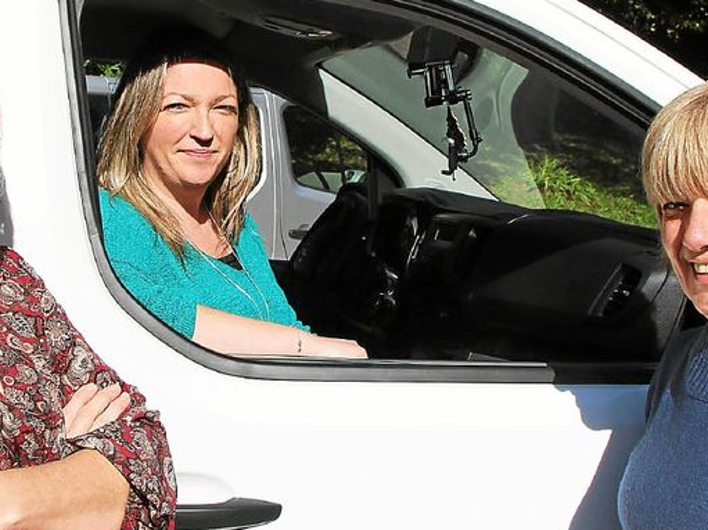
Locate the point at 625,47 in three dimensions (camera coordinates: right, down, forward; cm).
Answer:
(43, -34, 187)

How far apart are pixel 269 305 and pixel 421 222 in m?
0.80

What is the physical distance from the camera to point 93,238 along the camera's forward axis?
166 centimetres

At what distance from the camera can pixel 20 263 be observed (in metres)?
1.58

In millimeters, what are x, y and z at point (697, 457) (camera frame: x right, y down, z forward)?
(446, 250, 1517)

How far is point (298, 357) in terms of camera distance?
5.87ft

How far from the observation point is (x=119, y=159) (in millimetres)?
2243

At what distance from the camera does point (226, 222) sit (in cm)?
256

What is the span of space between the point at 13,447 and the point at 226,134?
109 cm

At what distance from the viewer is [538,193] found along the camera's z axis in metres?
3.04

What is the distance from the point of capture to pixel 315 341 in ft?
6.87

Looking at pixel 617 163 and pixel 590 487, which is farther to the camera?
pixel 617 163

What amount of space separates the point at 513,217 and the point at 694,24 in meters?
11.1

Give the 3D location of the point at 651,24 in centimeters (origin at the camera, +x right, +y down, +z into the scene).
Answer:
(322, -260, 1277)

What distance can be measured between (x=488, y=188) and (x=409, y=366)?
4.98 ft

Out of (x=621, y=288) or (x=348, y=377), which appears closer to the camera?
(x=348, y=377)

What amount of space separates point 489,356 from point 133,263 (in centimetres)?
74

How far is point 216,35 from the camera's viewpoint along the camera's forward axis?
2.73 metres

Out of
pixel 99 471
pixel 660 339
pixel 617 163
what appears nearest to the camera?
pixel 99 471

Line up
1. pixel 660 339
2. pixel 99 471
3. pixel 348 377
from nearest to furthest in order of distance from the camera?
1. pixel 99 471
2. pixel 348 377
3. pixel 660 339

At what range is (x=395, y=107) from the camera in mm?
3238

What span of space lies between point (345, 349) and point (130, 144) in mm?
581
